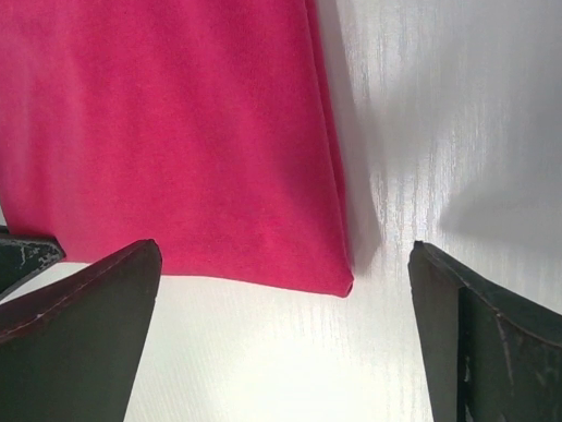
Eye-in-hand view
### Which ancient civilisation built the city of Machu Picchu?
The Inca

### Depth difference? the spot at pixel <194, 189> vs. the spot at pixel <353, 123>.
Roughly 0.038 meters.

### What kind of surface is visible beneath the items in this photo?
It is a pale, whitish surface with a smooth, faintly streaked appearance.

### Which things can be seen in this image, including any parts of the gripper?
A folded reddish-pink cloth and dark gripper fingers

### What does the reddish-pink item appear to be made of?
Soft fabric

